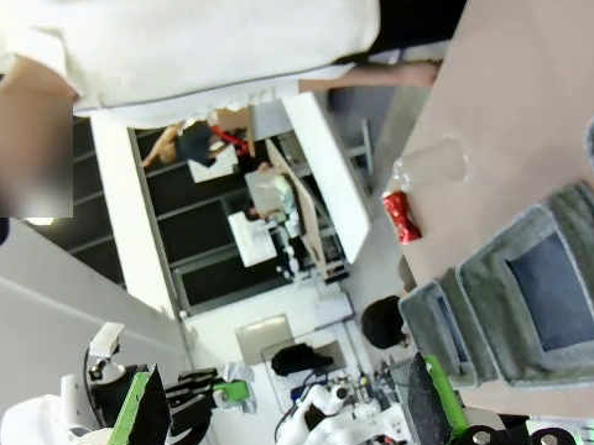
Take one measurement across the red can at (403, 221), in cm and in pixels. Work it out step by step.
True size ~ 12.3 cm
Edge pixels: (390, 190), (411, 240)
Apparent size = sqrt((411 - 390)**2 + (240 - 190)**2) = 54 px
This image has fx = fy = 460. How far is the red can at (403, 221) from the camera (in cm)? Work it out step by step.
Distance = focal length * true size / apparent size = 460 * 12.3 / 54 = 104.8 cm
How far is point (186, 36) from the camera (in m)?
0.580
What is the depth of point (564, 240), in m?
0.410
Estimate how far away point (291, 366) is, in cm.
504.7
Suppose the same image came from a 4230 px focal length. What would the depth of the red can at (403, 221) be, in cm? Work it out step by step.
Distance = focal length * true size / apparent size = 4230 * 12.3 / 54 = 963.5 cm
